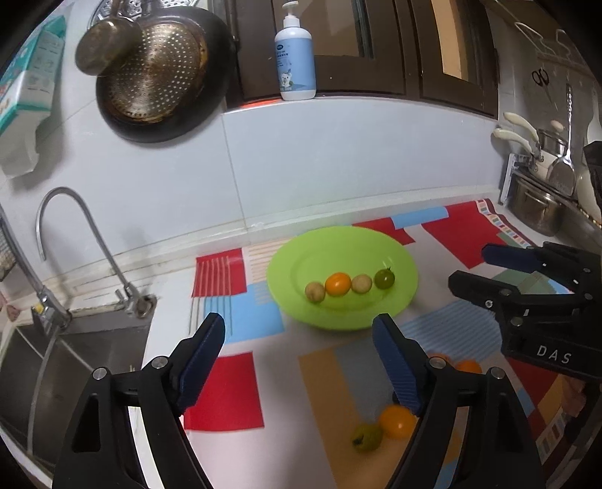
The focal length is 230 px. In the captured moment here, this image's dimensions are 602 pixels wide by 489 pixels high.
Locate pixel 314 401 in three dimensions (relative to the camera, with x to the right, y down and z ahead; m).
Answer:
(0.016, 0.145, 0.196)

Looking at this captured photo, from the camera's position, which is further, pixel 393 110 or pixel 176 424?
pixel 393 110

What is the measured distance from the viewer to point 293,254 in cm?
36.6

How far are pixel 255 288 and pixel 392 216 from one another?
0.970 feet

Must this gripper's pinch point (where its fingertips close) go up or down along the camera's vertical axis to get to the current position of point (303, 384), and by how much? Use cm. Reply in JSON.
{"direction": "down", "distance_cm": 9.9}

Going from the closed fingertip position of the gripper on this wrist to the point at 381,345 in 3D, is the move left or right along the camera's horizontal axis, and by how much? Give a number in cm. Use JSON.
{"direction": "right", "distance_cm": 3.8}

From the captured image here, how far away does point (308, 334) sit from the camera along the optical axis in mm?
265

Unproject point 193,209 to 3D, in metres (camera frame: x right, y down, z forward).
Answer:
(-0.177, -0.078, 0.356)

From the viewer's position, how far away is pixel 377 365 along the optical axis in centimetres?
21.9

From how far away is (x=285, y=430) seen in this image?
0.566 ft

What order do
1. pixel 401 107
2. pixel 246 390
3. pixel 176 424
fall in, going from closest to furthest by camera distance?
pixel 176 424 → pixel 246 390 → pixel 401 107

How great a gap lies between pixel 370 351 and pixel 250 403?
142 millimetres

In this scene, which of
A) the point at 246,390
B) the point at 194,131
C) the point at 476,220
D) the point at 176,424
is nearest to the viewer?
the point at 176,424

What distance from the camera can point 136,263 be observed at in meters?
0.367

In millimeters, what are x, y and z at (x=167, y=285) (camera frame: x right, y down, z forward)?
(-235, 54, 365)

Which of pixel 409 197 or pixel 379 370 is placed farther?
pixel 409 197

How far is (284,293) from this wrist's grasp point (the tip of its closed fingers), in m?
0.171

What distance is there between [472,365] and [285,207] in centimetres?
36.0

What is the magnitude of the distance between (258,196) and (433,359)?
0.353 m

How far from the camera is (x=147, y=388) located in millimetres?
54

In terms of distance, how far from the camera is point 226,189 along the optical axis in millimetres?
352

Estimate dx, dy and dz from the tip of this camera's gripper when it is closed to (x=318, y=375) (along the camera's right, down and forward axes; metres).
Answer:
(0.022, 0.092, 0.089)

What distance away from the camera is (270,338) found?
26.5 cm

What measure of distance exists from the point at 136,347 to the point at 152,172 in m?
0.278

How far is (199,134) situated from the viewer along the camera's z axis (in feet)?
0.950

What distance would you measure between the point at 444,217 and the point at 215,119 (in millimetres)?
480
